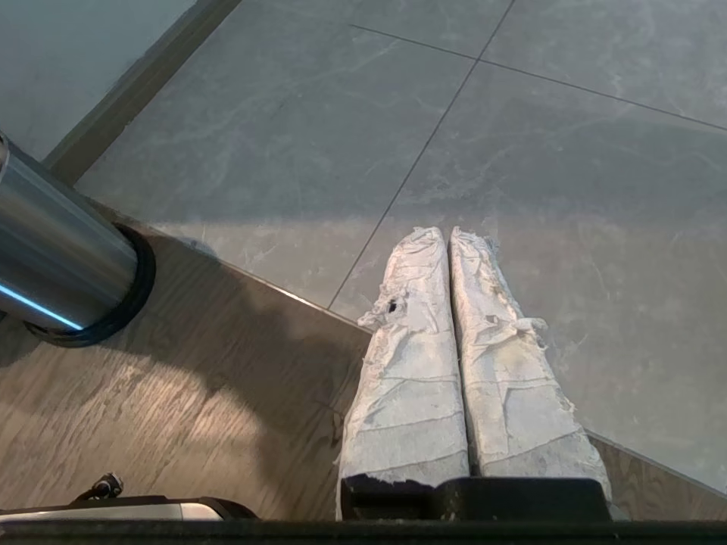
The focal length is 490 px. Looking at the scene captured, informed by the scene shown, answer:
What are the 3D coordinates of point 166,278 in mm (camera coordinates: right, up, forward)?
(-336, -10, 863)

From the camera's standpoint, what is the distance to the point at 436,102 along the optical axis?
947 millimetres

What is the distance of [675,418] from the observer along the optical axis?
2.072ft

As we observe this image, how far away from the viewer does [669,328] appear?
2.244 feet

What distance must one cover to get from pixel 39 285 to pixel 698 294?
950 mm

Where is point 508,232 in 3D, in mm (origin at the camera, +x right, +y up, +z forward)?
(240, 66, 796)

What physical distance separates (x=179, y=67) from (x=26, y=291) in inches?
24.27

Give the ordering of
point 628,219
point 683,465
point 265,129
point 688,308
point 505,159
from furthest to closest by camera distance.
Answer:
point 265,129 → point 505,159 → point 628,219 → point 688,308 → point 683,465

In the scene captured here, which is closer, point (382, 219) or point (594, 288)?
point (594, 288)

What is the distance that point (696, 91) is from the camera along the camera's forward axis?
34.00 inches

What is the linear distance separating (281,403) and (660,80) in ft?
2.959

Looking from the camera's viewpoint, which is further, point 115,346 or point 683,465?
point 115,346

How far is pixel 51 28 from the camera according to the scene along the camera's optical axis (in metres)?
0.855

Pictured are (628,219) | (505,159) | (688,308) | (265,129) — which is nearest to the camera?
(688,308)

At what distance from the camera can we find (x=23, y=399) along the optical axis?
806 mm

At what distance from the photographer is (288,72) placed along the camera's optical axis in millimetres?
1044

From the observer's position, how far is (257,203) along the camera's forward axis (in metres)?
0.903

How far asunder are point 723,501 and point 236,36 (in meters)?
1.232

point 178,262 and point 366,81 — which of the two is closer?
point 178,262

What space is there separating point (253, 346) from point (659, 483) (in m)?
0.607

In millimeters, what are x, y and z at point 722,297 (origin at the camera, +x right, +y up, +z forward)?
(539, -37, 691)

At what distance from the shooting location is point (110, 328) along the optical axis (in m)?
0.826

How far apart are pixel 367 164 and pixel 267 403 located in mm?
453
